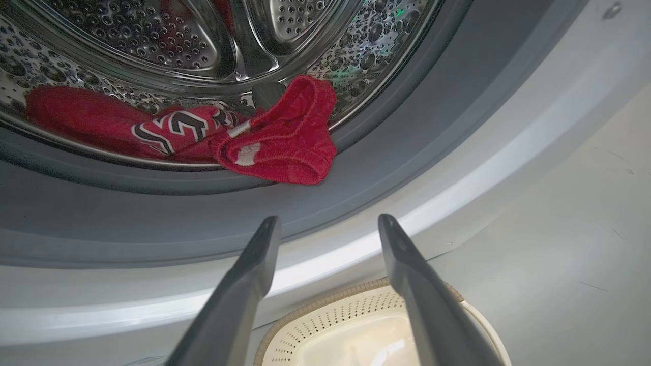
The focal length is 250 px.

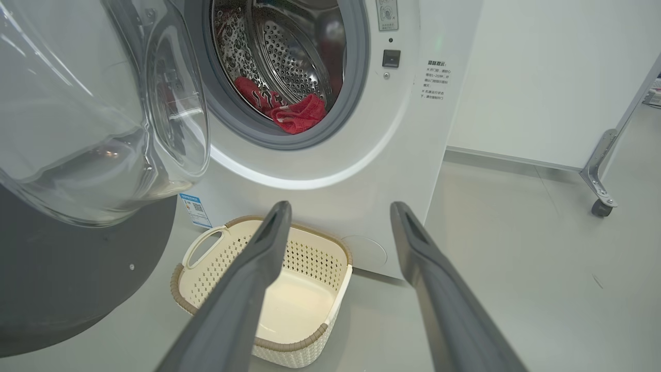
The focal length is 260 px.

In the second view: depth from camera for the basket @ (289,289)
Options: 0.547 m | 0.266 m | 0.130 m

0.547 m

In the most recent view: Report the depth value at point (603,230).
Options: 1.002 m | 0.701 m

0.701 m

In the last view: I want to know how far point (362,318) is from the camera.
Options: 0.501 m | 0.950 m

0.501 m

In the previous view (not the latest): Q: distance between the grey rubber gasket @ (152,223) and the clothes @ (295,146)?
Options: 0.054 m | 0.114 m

0.114 m

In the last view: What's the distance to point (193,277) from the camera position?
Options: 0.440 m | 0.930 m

0.440 m

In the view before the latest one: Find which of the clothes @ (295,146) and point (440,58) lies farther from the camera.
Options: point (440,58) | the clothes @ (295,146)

the clothes @ (295,146)

